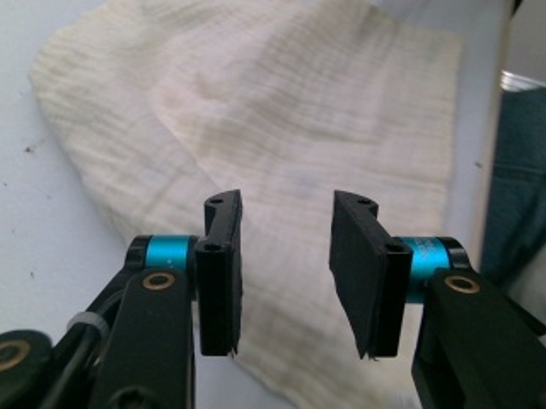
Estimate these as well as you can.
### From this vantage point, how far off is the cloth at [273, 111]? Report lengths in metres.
Somewhere near 0.244 m.

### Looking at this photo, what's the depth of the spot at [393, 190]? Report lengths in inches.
Approximately 8.4 in.

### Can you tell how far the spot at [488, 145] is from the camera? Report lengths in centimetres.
Somewhere near 23.2 cm.

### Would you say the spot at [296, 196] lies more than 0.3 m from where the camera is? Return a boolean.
false

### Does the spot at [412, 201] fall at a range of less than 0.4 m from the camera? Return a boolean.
true

